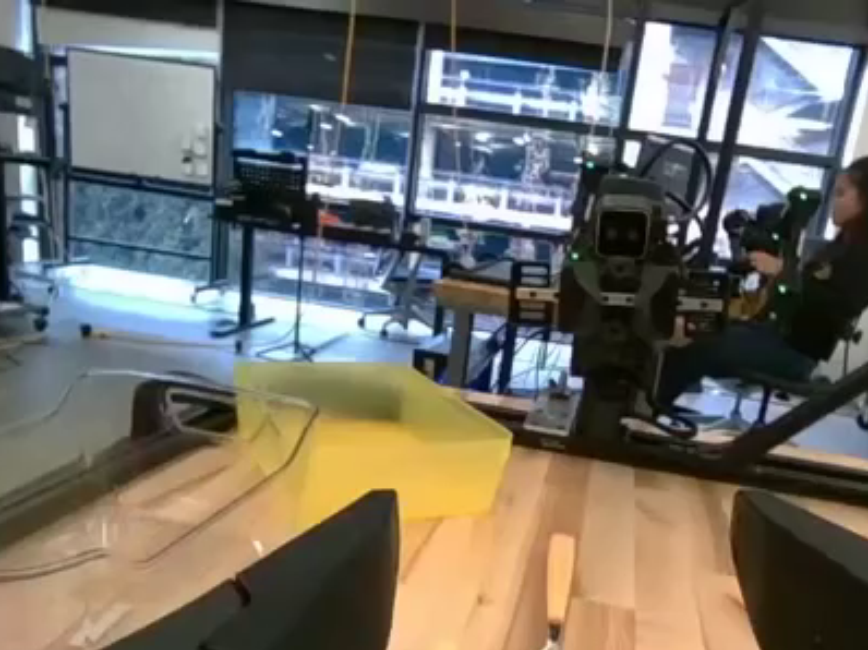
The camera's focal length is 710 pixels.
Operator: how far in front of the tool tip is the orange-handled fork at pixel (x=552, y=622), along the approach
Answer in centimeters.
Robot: It's 27.1 cm.
